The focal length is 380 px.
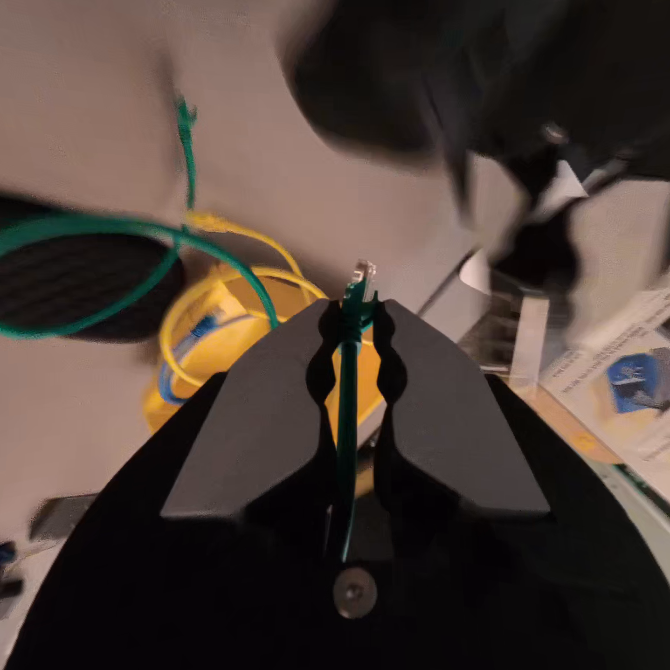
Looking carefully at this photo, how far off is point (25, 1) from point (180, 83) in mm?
90

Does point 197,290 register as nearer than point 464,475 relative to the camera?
No

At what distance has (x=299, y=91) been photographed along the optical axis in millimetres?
75

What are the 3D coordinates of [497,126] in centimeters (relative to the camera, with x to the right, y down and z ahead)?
(6.1, -7.7, 13.5)

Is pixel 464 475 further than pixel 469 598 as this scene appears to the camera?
Yes

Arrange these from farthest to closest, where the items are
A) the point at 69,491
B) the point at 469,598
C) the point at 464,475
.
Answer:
the point at 69,491 → the point at 464,475 → the point at 469,598

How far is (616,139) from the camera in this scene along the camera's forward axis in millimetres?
107

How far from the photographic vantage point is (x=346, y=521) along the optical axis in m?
0.101

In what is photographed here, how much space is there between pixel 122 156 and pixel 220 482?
337 millimetres

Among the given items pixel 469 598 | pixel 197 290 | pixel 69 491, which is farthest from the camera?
pixel 69 491

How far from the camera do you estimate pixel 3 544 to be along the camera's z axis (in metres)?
0.643

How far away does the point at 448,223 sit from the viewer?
20.42 inches

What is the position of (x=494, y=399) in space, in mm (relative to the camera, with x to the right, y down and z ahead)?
(38, 15, 85)

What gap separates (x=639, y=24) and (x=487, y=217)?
0.082 m

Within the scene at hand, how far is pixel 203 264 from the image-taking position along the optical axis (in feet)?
1.362

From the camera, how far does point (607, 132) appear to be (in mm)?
108

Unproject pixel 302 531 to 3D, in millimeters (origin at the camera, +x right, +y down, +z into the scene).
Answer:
(-6, 39, 76)

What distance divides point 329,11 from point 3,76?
31.4 cm

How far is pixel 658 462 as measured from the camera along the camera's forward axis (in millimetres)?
440

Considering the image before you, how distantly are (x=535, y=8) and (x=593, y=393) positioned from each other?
0.528m

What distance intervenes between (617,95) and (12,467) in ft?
2.225

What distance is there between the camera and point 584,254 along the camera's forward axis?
0.452 ft

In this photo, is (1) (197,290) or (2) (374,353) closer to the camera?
(1) (197,290)
